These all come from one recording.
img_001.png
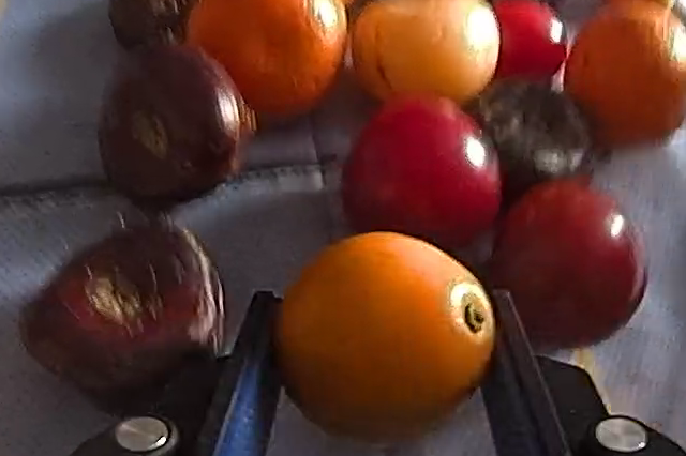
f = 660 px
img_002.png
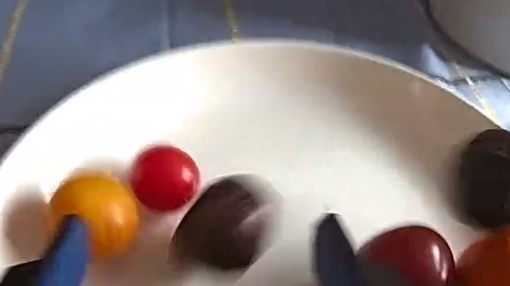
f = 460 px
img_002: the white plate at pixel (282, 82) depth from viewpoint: 24 centimetres.
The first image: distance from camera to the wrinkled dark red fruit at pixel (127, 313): 12 centimetres.
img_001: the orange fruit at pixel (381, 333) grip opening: 3 centimetres.
